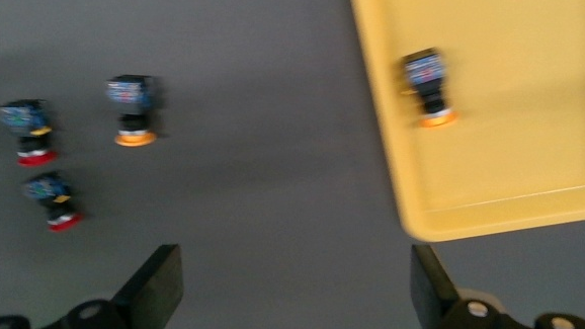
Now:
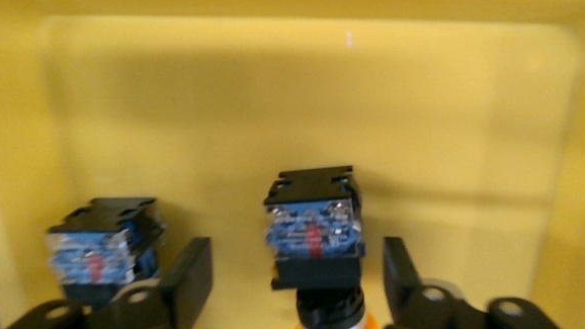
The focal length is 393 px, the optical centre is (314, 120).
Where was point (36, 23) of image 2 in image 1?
out of view
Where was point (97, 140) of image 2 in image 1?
[404, 27]
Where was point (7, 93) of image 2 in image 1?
[378, 10]
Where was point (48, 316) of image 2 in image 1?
on the gripper
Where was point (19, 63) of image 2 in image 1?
out of view
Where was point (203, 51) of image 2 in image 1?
out of view
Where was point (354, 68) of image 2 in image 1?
out of view
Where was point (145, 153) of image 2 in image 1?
[426, 27]
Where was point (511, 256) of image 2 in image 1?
out of view
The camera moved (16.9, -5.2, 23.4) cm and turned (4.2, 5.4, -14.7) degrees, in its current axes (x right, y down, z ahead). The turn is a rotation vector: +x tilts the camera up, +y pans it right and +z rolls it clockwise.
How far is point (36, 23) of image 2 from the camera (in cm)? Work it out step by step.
In image 1: out of view, so can't triangulate
Depth by eye ≈ 15.4 cm
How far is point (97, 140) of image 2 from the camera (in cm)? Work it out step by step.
In image 1: (404, 27)
Lens distortion: small
Corrected for the turn = (404, 27) rotated by (-4.2, -5.4, 14.7) degrees = (382, 78)
Shift in x = 382 - 97 = 285 px
Pixels from centre = 382 - 314 = 68 px
Depth = (focal length · move right - pixels from centre · move ahead) / shift = (393 · 16.9 - 68 · 23.4) / 285 = (6641.7 - 1591.2) / 285 = 5050.5 / 285 = 17.7 cm
